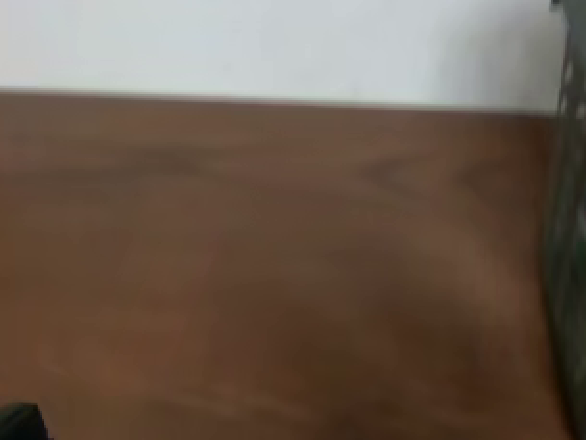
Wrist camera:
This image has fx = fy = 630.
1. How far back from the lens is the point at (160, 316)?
That's 20.3 inches.
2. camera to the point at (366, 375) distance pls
It's roughly 18.1 inches from the lens.
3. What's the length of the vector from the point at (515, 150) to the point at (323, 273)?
9.2 inches or so.
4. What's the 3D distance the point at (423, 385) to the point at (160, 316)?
About 8.5 inches.
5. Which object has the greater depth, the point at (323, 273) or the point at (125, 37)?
The point at (125, 37) lies farther out.
